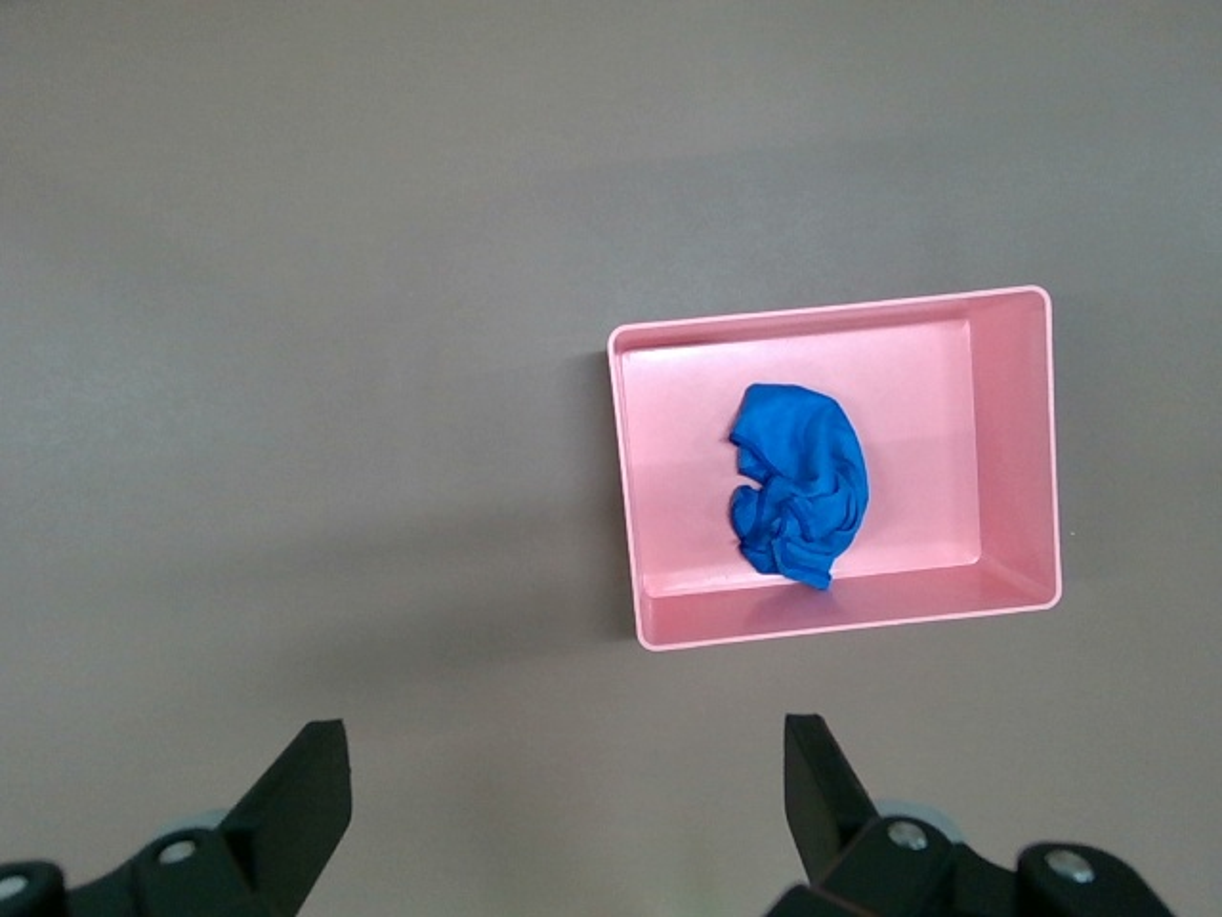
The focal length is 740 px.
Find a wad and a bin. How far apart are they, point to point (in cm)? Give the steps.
Wad: pixel (800, 484), depth: about 61.1 cm
Bin: pixel (1012, 461), depth: about 59.1 cm
Difference across the image: about 16.7 cm
Depth difference = 61.1 - 59.1 = 2.0 cm
Distance = sqrt(difference across the image^2 + depth difference^2) = sqrt(16.7^2 + 2.0^2) = 16.8 cm
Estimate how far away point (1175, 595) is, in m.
0.66
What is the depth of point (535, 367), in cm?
62.9
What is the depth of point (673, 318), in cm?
62.7
